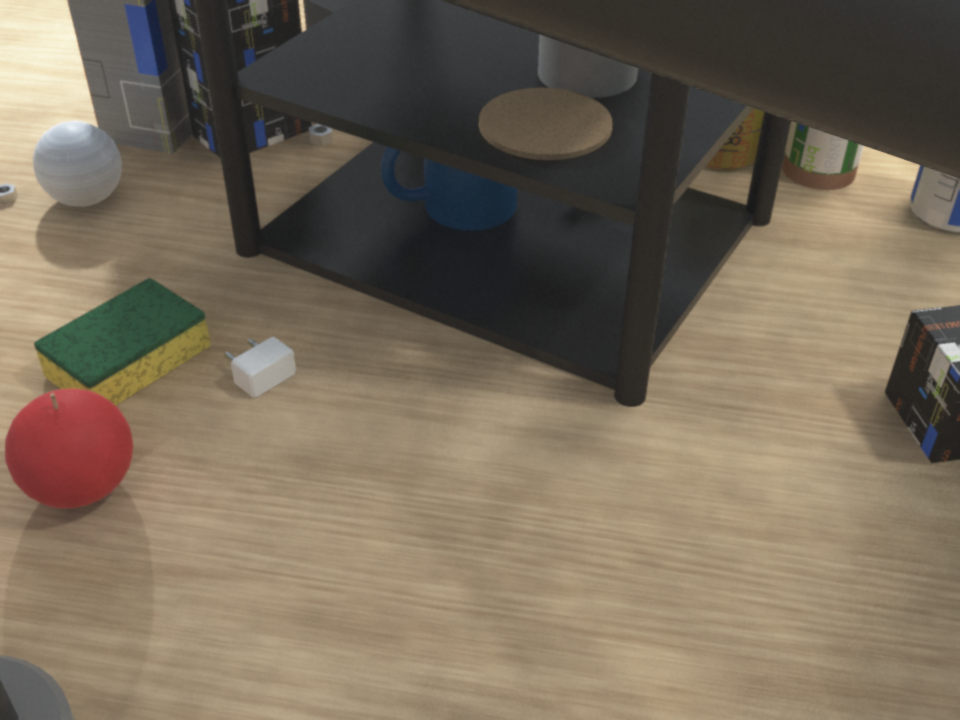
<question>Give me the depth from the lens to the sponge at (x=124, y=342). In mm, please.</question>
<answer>739 millimetres</answer>
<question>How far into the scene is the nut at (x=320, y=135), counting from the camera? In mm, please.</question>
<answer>980 millimetres</answer>
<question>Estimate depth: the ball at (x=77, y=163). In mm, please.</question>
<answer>867 millimetres</answer>
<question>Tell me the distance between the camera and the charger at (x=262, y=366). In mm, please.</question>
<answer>735 millimetres</answer>
